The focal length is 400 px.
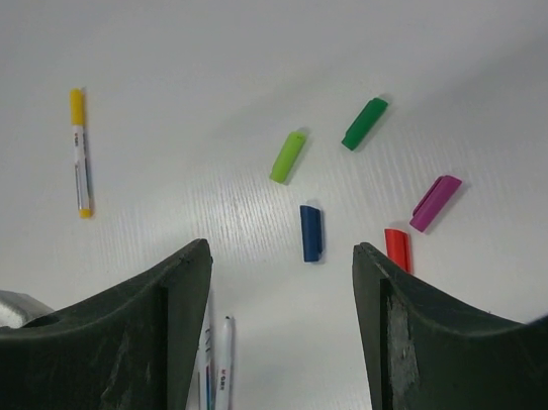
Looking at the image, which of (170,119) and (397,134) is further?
(170,119)

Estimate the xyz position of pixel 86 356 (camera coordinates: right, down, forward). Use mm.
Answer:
(-31, 25, 67)

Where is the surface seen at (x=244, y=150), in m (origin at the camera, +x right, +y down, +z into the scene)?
(-0.024, -0.045, 0.333)

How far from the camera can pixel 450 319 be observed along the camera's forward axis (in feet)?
0.247

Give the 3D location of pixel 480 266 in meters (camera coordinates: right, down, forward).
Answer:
(0.130, 0.038, 0.241)

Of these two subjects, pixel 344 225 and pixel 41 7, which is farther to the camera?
pixel 41 7

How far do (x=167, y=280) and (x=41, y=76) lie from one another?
472 millimetres

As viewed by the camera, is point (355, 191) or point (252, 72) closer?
point (355, 191)

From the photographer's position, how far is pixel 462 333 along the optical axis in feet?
0.206

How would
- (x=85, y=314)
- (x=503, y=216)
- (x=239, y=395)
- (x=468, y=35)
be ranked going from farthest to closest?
(x=239, y=395), (x=468, y=35), (x=503, y=216), (x=85, y=314)

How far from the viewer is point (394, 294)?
0.093 metres

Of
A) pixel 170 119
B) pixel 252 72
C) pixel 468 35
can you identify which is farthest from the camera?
pixel 170 119

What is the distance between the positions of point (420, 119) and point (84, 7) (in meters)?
0.402

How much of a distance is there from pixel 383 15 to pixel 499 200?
0.161m

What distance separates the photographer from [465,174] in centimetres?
25.3

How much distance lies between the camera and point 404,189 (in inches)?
10.59

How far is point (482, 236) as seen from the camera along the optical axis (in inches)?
9.56

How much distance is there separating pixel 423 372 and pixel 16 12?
63.0 centimetres

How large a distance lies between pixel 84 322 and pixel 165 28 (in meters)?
0.380

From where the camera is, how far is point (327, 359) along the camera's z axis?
27.7cm

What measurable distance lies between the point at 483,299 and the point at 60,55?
1.624 ft

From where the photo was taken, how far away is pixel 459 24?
0.267 meters

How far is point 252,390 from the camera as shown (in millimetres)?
299
